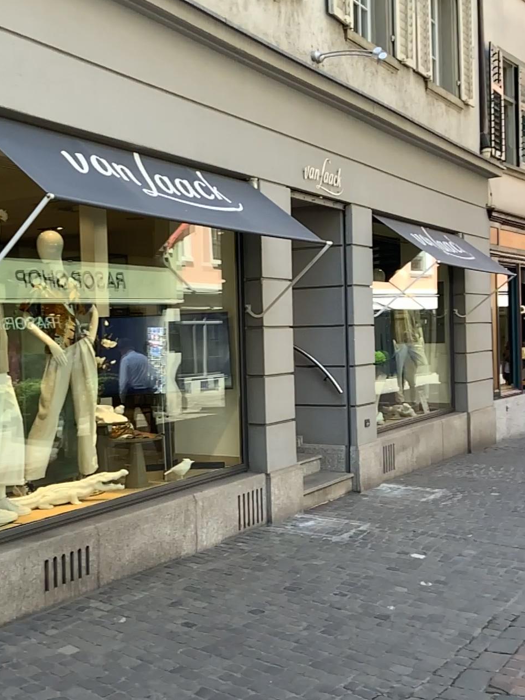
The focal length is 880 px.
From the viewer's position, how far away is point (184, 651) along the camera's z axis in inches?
171

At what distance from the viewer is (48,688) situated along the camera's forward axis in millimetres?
3877

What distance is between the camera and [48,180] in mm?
4780

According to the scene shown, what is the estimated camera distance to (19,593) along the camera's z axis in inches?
189

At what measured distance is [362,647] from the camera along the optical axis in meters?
4.51

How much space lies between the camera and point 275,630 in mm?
4685
